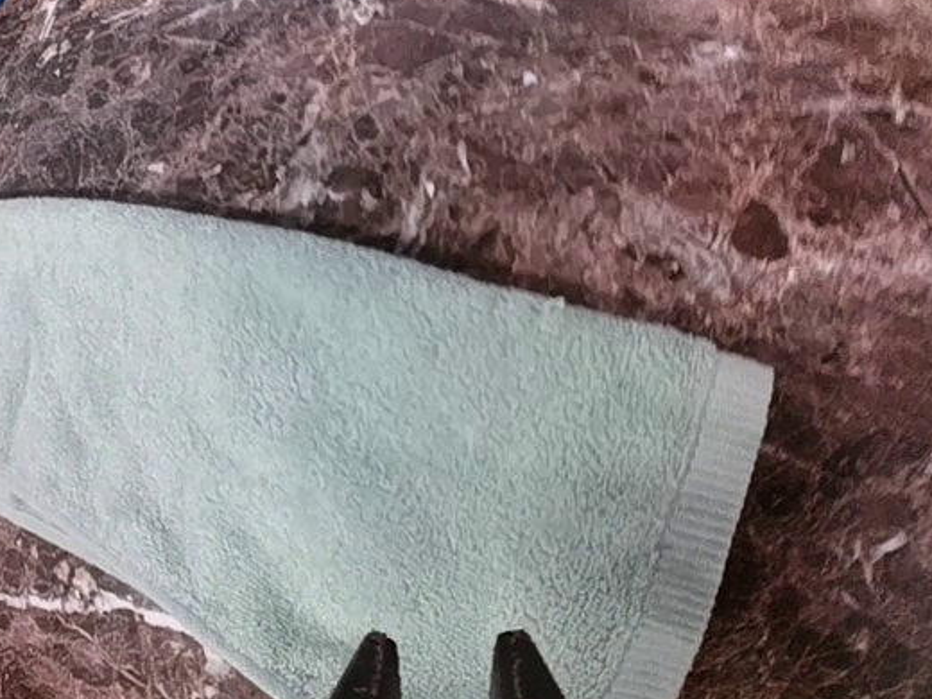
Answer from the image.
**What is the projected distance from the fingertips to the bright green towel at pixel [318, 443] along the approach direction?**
2.7 inches in the pointing direction.

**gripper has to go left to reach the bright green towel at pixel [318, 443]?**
Yes

